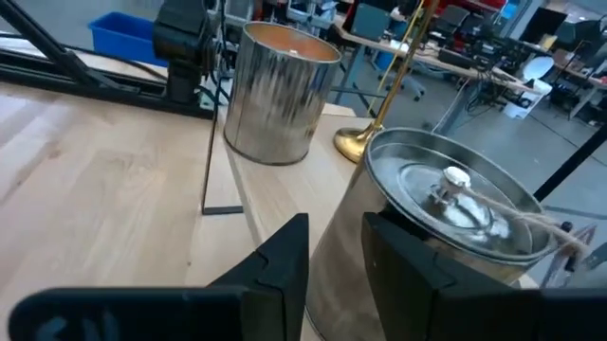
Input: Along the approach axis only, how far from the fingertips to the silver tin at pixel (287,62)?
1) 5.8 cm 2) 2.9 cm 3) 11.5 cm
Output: 3
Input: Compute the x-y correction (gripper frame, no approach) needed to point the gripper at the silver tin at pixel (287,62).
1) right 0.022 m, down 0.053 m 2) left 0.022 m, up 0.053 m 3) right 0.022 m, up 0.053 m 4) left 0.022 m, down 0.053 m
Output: 2
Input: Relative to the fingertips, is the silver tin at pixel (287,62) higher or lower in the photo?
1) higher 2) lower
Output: 1
